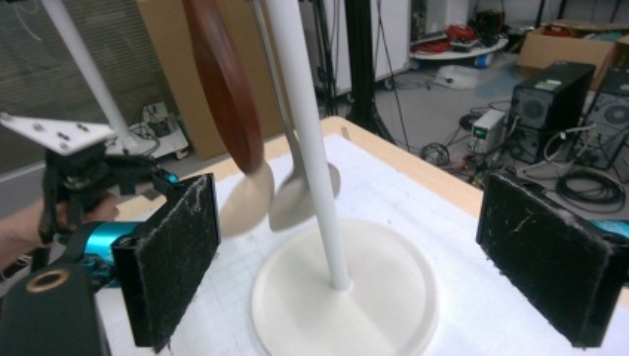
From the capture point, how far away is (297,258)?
0.408 m

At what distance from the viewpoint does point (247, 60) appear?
182.6cm

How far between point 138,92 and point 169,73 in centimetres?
78.4

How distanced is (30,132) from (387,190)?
442mm

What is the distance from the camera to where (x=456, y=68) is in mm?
2532

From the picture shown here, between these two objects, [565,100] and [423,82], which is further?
[423,82]

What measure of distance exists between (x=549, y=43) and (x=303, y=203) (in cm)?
252.8

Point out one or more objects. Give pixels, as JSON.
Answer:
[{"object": "brown spoon", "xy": [223, 82]}]

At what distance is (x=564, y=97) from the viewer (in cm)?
134.5

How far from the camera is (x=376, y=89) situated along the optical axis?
8.262ft

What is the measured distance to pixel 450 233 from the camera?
41.6 cm

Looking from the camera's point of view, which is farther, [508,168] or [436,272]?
[508,168]

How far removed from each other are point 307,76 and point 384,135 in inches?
55.27

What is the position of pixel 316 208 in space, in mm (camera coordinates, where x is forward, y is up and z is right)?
(286, -28, 2)

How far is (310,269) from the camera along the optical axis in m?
0.392

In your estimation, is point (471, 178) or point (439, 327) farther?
point (471, 178)

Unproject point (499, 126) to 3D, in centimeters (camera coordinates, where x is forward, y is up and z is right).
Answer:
(158.3, 24.8, 90.9)

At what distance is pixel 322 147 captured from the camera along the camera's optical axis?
248 mm
